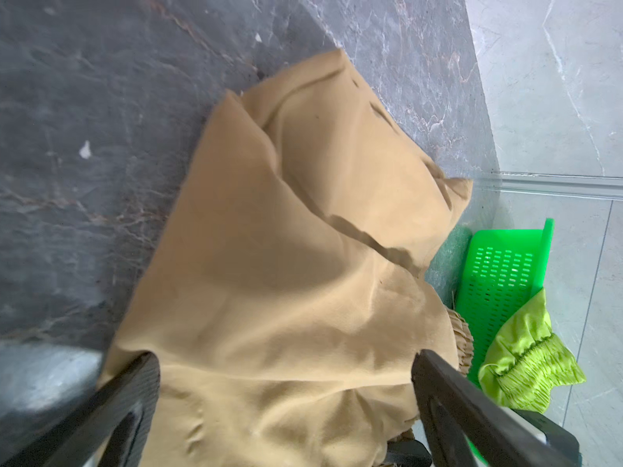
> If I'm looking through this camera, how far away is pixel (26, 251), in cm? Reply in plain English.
From where the picture was taken, pixel (26, 251) is about 6.3 centimeters away.
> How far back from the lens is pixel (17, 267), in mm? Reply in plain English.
The camera is separated from pixel (17, 267) by 62 millimeters.
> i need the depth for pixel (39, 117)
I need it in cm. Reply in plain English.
Seen from the camera, pixel (39, 117) lies at a depth of 6.0 centimeters.
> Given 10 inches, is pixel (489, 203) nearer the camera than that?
no
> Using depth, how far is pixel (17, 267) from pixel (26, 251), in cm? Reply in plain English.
The distance of pixel (17, 267) from pixel (26, 251) is about 0.4 centimeters.
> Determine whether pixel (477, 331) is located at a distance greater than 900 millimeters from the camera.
no
